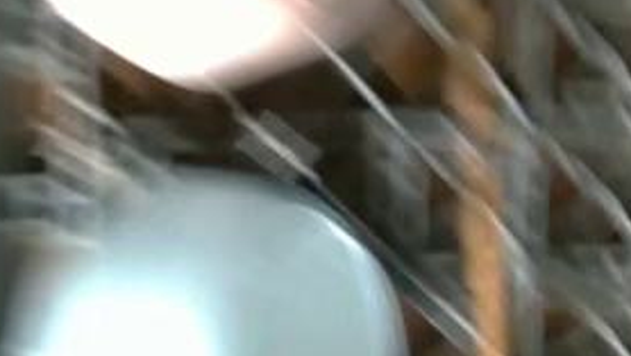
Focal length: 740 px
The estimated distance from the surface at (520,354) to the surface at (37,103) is 8.5 in.
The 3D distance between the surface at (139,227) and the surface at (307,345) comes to 2.2 in.
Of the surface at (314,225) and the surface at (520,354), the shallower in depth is the surface at (314,225).
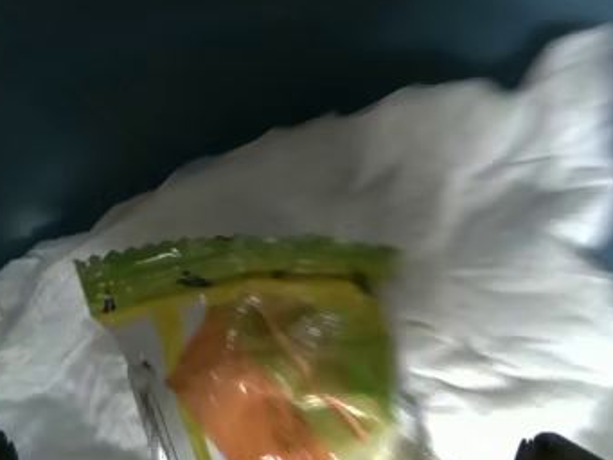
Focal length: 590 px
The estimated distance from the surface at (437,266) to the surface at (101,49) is 3.0 in.
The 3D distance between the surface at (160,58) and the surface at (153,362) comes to 2.3 in.
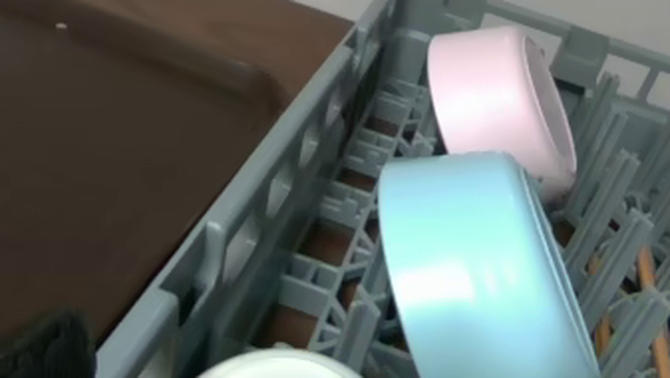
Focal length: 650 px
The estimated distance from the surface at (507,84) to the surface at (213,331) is 7.2 in.
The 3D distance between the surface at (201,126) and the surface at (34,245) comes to 5.3 in.
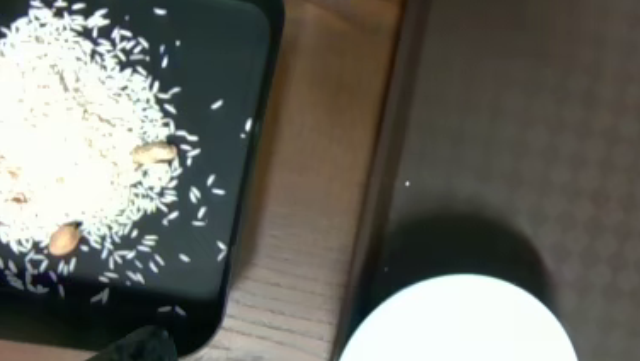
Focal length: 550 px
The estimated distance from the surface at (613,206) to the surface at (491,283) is 4.1 in.
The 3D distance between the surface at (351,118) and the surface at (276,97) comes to 1.6 in.
